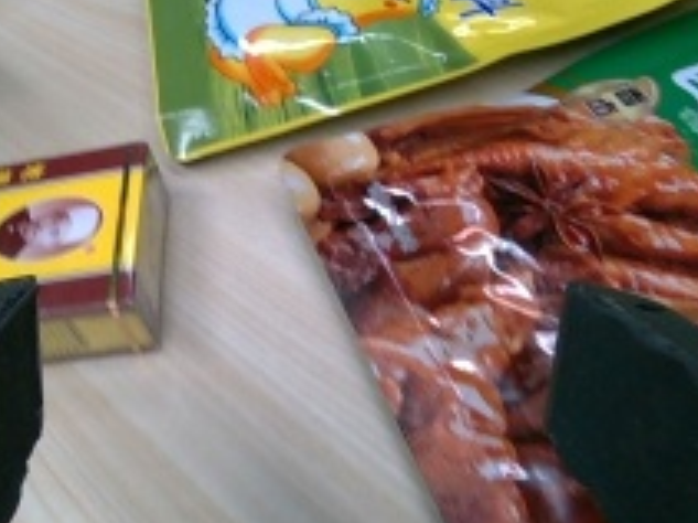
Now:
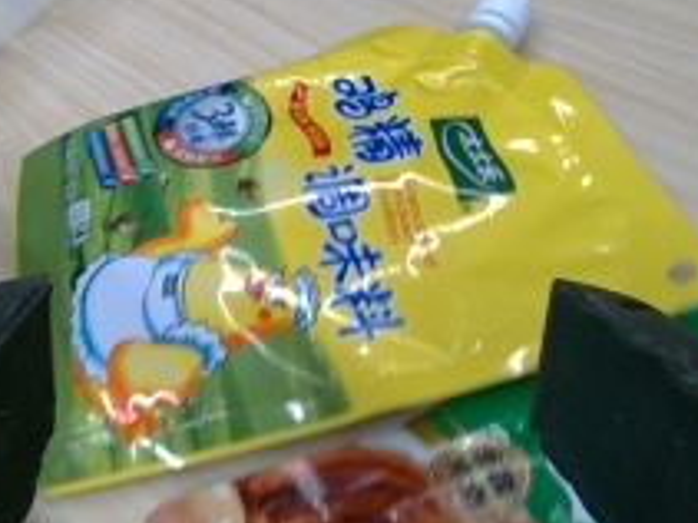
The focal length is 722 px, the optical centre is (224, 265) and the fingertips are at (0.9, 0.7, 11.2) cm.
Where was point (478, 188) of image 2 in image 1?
out of view
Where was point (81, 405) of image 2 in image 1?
[216, 81]
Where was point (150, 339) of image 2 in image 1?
[284, 23]
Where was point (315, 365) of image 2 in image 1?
[440, 41]
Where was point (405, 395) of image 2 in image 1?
[528, 44]
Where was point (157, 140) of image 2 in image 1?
out of view
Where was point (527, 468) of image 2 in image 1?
[654, 88]
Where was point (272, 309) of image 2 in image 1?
[397, 1]
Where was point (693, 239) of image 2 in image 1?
out of view
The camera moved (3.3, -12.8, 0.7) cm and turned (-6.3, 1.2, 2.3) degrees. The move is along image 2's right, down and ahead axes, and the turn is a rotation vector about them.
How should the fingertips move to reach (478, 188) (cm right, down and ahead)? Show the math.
In image 1: out of view, so can't triangulate
Estimated depth: about 22.5 cm
Right of the camera = (x - centre x) * depth / focal length = (478 - 224) * 22.5 / 722 = 7.9 cm
Down from the camera = (y - centre y) * depth / focal length = (188 - 265) * 22.5 / 722 = -2.4 cm
Offset = (right, down, depth) - fingertips = (7.9, -2.4, 22.5) - (0.9, 0.7, 11.2) = (7.0, -3.1, 11.3) cm
Would the fingertips close on that exact spot? no
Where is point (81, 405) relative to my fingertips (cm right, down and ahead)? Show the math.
In image 1: (216, 81)
Lens distortion: small
With the camera's turn undone = (216, 81) rotated by (6.3, -1.2, -2.3) degrees = (191, -6)
Shift in y = -6 - 405 = -411 px
Pixels from centre = -6 - 265 = -271 px
Depth = (focal length * move down - pixels from centre * move ahead) / shift = (722 * (-12.8) - (-271) * 0.7) / (-411) = (-9241.6 - (-189.7)) / (-411) = -9051.9 / (-411) = 22.0 cm
Right of the camera = (x - centre x) * depth / focal length = (81 - 224) * 22.0 / 722 = -4.4 cm
Down from the camera = (y - centre y) * depth / focal length = (405 - 265) * 22.0 / 722 = 4.3 cm
Offset = (right, down, depth) - fingertips = (-4.4, 4.3, 22.0) - (0.9, 0.7, 11.2) = (-5.3, 3.6, 10.8) cm
Would the fingertips close on that exact spot? no
